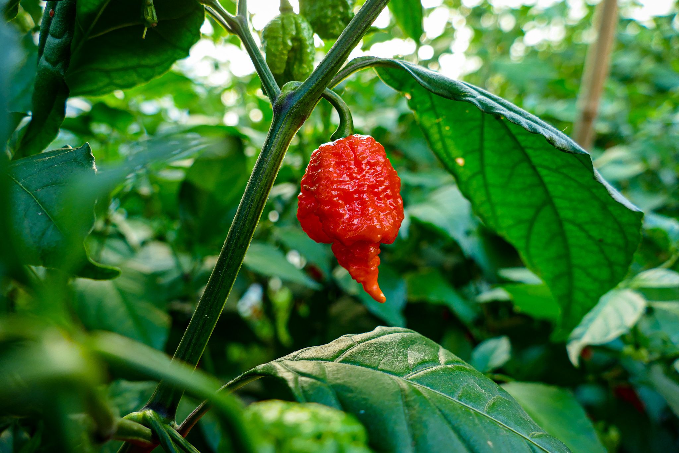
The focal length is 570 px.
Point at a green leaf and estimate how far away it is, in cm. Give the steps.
Location: (525, 185)
Edge pixels: (371, 57), (619, 279)
Apparent size = √((619 - 371)² + (279 - 57)²) = 333 px
Real size ≈ 12.7 cm
Distance = focal length · real size / apparent size = 570 · 12.7 / 333 = 21.7 cm
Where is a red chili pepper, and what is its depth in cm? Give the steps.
Location: (351, 205)
Edge pixels: (341, 138), (376, 300)
Apparent size = √((376 - 341)² + (300 - 138)²) = 166 px
Real size ≈ 5.5 cm
Distance = focal length · real size / apparent size = 570 · 5.5 / 166 = 18.9 cm
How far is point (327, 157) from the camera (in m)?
0.19
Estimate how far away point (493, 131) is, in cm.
21.3
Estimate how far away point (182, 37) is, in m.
0.21
